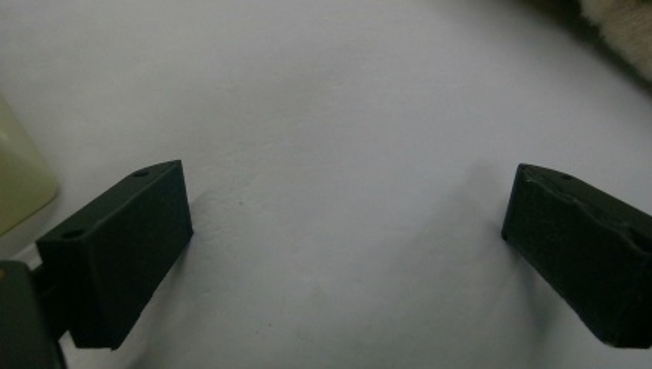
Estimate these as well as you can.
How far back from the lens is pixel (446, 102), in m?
0.12 metres
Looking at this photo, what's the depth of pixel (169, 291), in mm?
90 millimetres
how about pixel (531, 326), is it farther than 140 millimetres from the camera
no
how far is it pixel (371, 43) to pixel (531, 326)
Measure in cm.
11 centimetres
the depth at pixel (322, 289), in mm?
91 millimetres
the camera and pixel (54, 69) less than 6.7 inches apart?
yes
